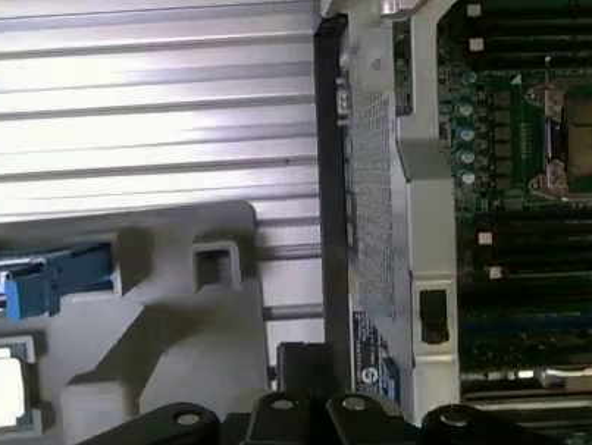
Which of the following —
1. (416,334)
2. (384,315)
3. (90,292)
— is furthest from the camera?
(90,292)

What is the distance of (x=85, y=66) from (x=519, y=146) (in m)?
0.28

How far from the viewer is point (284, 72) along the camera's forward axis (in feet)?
1.21

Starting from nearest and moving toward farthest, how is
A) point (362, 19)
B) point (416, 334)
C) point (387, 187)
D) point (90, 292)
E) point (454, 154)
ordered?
point (416, 334) < point (387, 187) < point (362, 19) < point (90, 292) < point (454, 154)

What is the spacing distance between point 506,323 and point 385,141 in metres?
0.19

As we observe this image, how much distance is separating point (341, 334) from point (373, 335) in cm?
2.0

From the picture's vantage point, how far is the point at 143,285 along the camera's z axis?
0.37m

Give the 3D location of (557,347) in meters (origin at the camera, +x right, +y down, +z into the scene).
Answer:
(0.144, 0.069, 0.332)

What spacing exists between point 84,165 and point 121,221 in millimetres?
43

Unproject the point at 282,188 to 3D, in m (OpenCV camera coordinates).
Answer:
(-0.009, -0.022, 0.376)

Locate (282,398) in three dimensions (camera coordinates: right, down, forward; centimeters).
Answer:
(-0.3, 3.4, 11.5)

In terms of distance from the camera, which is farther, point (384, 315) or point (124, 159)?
point (124, 159)

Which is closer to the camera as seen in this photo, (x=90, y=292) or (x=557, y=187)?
(x=90, y=292)

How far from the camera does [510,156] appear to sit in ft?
1.19

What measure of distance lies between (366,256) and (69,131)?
20.8 centimetres

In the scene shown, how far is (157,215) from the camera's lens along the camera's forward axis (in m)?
0.37

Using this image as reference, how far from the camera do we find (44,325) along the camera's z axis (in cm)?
36.8

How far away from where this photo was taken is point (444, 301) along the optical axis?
213 millimetres

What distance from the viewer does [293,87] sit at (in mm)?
370

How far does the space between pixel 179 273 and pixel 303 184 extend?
99 millimetres

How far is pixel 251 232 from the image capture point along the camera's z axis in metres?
0.38

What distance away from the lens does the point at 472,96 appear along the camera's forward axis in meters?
0.36
